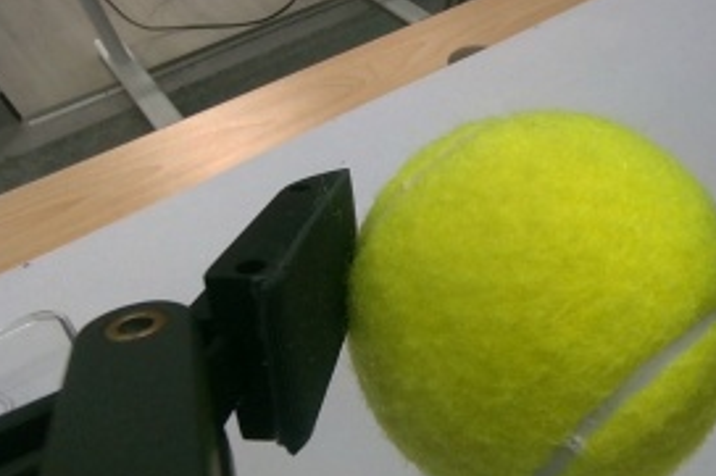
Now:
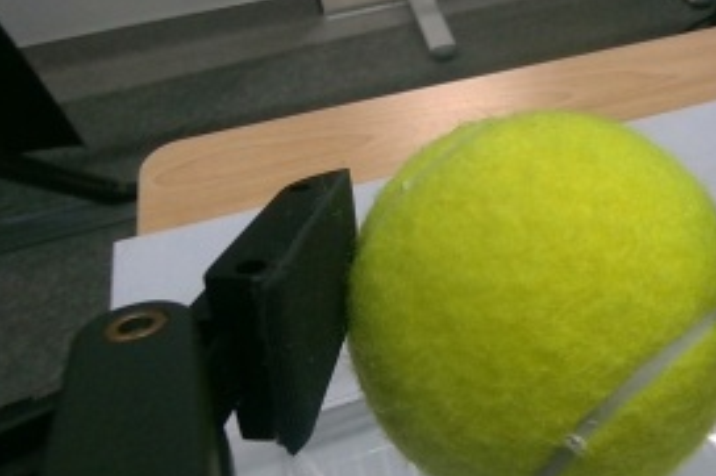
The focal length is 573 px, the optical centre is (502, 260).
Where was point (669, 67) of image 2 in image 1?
[265, 113]
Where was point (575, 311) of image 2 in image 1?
moved
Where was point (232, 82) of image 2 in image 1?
out of view
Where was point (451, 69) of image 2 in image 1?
hidden
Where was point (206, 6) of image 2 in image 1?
out of view
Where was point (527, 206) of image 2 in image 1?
moved
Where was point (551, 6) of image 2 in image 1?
[281, 60]
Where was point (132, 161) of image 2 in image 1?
out of view
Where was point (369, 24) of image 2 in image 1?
[83, 120]
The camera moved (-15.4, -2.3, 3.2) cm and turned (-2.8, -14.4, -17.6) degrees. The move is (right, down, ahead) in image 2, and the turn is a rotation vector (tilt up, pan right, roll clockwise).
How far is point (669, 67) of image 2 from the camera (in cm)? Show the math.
In image 1: (265, 113)
Lens distortion: small
With the camera's turn undone = (265, 113) rotated by (2.8, 14.4, 17.6) degrees = (472, 51)
Parallax in x = 472 − 669 = -197 px
Pixels from centre = 472 − 502 = -30 px
Depth = (focal length × move right − pixels from centre × move ahead) ÷ parallax = (573 × (-15.4) − (-30) × 3.2) ÷ (-197) = (-8824.2 − (-96)) ÷ (-197) = -8728.2 ÷ (-197) = 44.3 cm
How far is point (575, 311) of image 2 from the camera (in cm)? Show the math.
In image 1: it moved, so can't triangulate
Depth ≈ 6.5 cm
